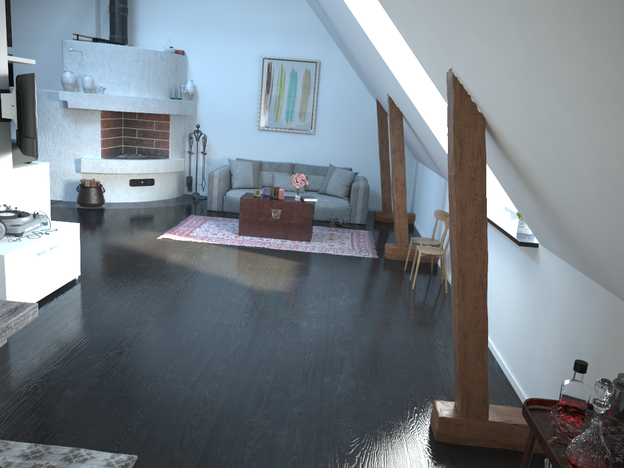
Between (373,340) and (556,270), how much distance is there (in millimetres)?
1484

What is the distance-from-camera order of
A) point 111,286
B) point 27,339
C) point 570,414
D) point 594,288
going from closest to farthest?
point 570,414
point 594,288
point 27,339
point 111,286

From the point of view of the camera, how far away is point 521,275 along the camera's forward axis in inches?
139

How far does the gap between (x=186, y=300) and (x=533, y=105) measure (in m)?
3.42

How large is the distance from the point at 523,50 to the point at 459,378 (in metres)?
1.77

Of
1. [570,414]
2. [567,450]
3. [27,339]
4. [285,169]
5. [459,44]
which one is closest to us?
[567,450]

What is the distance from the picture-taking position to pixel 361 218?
8080 millimetres

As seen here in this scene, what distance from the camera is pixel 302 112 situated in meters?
9.02

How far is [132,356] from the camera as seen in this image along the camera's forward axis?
3.47 meters

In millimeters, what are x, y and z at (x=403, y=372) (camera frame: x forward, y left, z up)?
(3550, -598, -911)

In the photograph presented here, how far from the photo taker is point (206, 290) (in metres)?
4.77

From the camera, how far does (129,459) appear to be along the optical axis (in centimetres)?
249

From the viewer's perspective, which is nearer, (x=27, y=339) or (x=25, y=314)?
(x=25, y=314)

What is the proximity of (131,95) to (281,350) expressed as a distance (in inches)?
228

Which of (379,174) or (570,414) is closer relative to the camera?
(570,414)

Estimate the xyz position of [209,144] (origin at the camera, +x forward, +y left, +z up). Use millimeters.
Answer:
(9264, 1760, 1541)

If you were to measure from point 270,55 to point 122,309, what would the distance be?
5.90 metres

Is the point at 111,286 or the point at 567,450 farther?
the point at 111,286

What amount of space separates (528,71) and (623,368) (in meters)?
1.39

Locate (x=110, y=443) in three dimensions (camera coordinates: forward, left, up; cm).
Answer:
(259, 97, -100)

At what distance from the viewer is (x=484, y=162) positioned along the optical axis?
2.50 metres

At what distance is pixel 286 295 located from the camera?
15.8ft

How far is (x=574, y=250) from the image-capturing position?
2.51 metres
